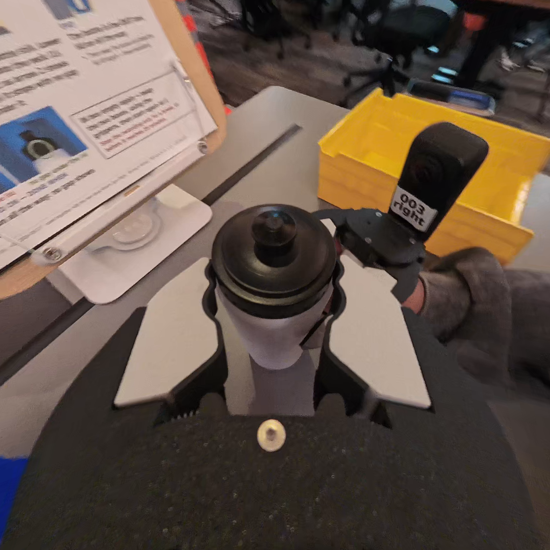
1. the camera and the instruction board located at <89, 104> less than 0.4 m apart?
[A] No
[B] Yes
B
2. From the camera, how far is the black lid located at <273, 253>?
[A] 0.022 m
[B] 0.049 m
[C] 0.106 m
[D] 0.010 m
C
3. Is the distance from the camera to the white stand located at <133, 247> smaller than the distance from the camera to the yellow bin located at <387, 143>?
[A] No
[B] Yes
B
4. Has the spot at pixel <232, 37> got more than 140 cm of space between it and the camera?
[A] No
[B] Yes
B
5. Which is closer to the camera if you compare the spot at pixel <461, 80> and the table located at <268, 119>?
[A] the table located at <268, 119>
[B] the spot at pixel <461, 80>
A
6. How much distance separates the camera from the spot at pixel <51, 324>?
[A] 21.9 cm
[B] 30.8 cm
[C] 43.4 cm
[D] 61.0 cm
B
